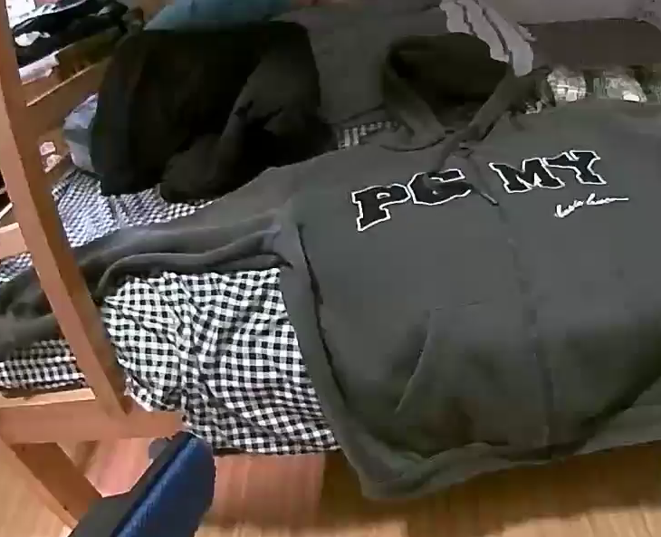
### Estimate depth: point (422,374). Give it in cm.
It's about 58.2cm away.

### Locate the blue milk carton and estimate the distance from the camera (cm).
No blue milk carton in view, so I can't say.

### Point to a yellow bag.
This image doesn't seem to have a yellow bag in it.

### i need the depth for point (148,85)
Give it in cm.
About 90.7cm.

